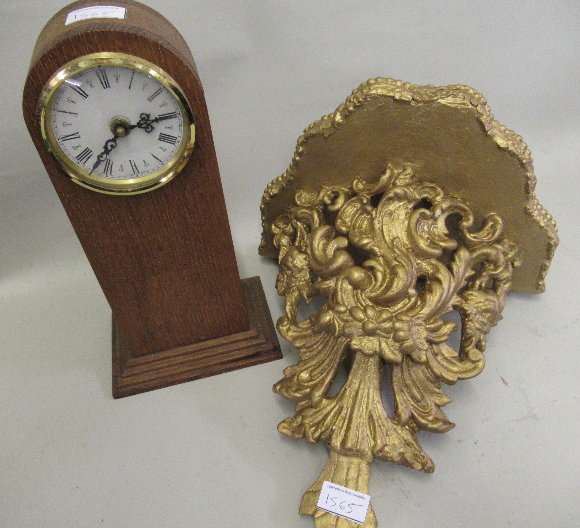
width of the brass clock bezel? Report lengths in inches. Answer in JSON.
Answer: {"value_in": 4.2}
Hey, how wide's the round glass clock cover? Report lengths in inches. Answer in JSON.
Answer: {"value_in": 4.1}
Compute the norm of the vector from the flat gilded shelf top near (434, 156) to the stepped wooden clock base near (198, 352). Report lengths in inches. Answer in JSON.
Answer: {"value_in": 10.0}
How far does the camera sit from the round glass clock cover? Report lengths in inches. Answer in JSON.
Answer: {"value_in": 19.6}
Guess the length of the stepped wooden clock base near (198, 352). Report lengths in inches. Answer in JSON.
Answer: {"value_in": 5.7}
